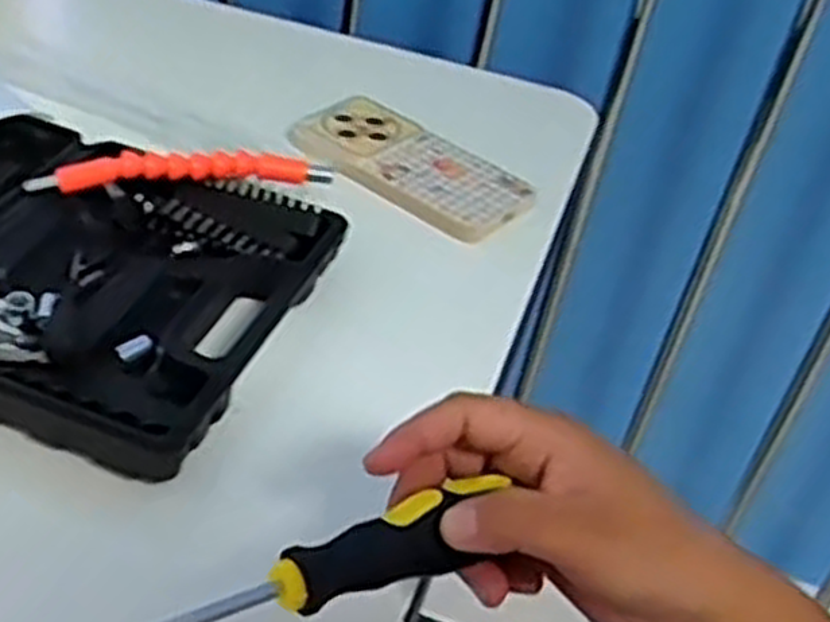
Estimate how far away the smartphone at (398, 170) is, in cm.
68.0
